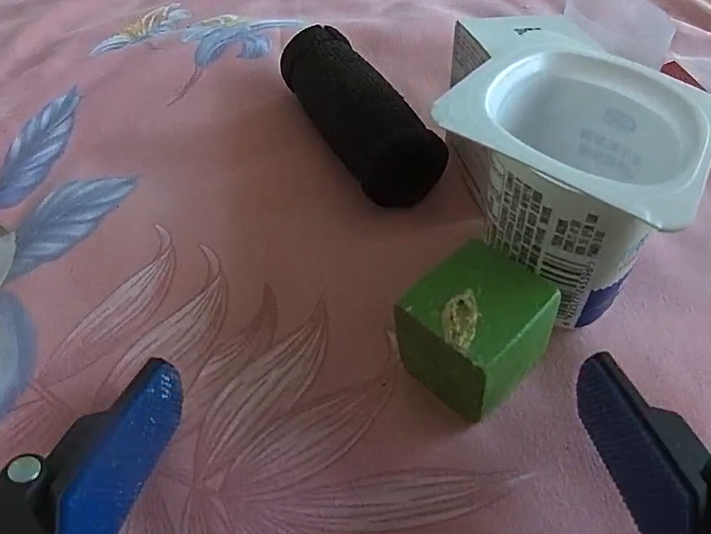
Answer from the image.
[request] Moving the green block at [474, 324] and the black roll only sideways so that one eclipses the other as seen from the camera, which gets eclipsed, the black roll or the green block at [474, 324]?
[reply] the black roll
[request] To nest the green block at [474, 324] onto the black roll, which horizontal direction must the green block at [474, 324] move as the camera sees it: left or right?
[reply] left
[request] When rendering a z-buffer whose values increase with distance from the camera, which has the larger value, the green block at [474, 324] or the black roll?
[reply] the black roll
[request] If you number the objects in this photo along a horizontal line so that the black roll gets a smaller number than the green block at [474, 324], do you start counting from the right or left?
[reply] left
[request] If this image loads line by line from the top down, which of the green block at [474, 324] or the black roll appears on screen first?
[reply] the black roll
